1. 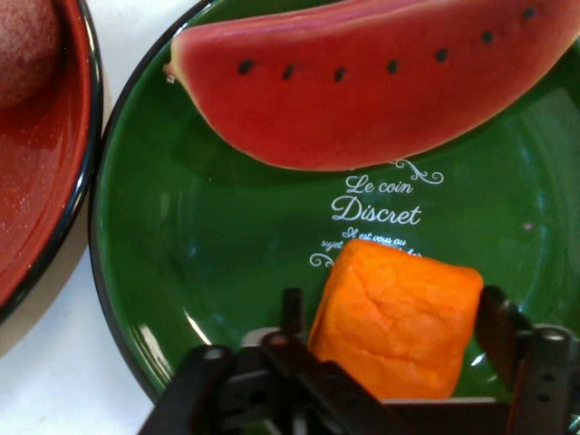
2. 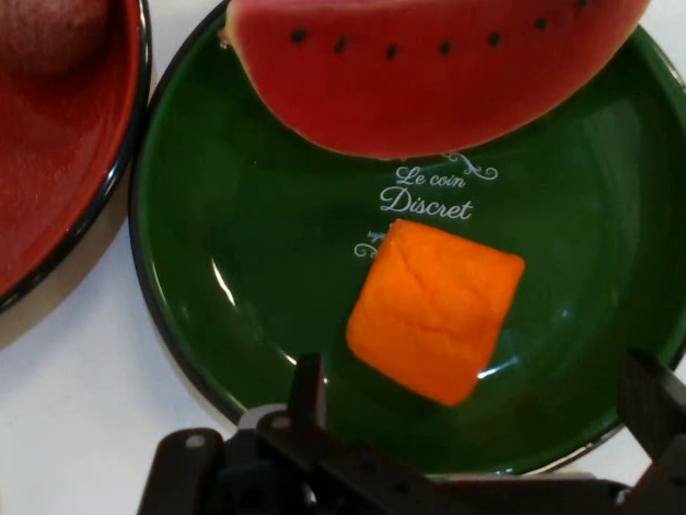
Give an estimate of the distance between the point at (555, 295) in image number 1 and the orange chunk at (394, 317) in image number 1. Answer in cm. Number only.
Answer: 9.3
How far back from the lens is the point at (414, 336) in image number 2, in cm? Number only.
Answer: 22.0
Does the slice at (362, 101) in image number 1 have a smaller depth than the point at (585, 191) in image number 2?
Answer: Yes
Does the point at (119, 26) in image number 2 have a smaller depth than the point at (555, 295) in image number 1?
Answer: No
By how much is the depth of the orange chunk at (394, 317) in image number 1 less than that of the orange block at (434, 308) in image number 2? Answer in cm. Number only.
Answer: 3.7
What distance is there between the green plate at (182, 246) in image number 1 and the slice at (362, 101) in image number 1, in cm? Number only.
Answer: 10.1
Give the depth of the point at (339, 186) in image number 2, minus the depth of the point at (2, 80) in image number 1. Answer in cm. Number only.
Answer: 6.0
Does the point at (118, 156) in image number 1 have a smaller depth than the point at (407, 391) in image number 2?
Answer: Yes
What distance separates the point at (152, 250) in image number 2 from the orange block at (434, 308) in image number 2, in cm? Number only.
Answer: 11.0
